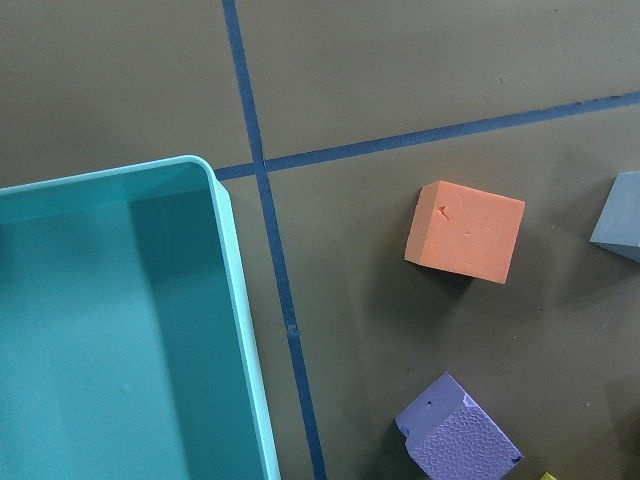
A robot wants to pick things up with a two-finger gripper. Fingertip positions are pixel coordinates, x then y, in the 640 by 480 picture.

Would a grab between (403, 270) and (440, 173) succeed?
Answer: Yes

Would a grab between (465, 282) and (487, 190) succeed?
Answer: Yes

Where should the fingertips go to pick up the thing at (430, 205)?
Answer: [[433, 283], [477, 179]]

